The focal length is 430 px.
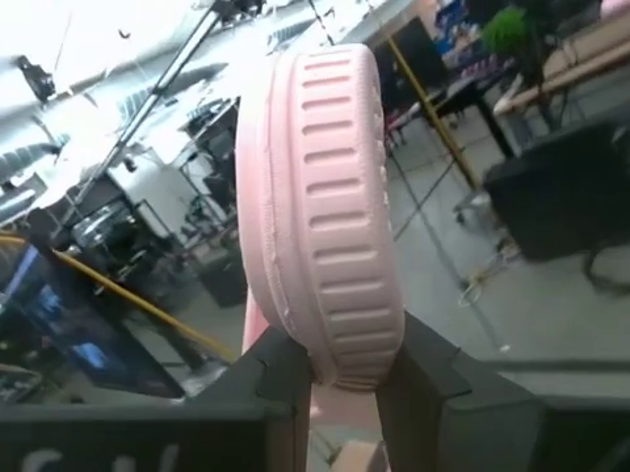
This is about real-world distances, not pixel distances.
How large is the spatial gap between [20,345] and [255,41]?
13.918 feet

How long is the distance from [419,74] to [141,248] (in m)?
3.891

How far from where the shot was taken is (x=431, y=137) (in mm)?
4329

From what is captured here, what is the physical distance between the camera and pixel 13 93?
414.9 cm

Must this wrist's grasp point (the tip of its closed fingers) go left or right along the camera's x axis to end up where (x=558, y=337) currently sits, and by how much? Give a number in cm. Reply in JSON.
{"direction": "right", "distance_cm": 109.5}

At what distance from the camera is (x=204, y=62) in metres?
5.165

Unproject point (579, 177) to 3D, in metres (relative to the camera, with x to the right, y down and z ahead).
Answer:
(1.299, -0.287, 2.118)

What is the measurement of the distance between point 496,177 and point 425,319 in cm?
97.4

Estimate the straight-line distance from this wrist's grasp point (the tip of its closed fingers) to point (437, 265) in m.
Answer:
3.217

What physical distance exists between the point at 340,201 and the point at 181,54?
17.659ft

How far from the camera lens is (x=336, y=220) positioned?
0.241 ft

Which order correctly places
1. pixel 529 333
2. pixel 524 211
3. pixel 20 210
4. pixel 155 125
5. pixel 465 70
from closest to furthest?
pixel 529 333
pixel 524 211
pixel 465 70
pixel 20 210
pixel 155 125

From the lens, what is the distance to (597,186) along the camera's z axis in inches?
82.95

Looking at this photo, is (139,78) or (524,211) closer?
(524,211)

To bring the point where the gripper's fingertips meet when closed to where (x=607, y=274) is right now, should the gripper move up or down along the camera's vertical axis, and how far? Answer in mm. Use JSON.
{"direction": "down", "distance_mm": 166}

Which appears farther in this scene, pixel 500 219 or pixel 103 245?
pixel 103 245

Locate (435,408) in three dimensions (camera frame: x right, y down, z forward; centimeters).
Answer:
(1.8, 2.6, 6.4)

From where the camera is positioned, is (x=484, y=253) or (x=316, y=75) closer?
(x=316, y=75)

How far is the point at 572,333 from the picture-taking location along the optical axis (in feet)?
6.279

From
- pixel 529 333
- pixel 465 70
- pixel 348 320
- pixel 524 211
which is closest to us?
pixel 348 320

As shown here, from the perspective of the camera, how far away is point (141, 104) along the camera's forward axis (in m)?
5.066

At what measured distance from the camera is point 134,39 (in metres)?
4.723

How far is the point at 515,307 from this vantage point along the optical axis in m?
2.291

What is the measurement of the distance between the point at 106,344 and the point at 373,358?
776mm

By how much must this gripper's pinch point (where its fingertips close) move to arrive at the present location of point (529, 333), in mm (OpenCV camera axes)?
(1031, 455, 1965)

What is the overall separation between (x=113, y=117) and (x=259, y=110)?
18.515ft

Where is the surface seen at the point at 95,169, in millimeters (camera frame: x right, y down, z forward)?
(-2638, -794, 4968)
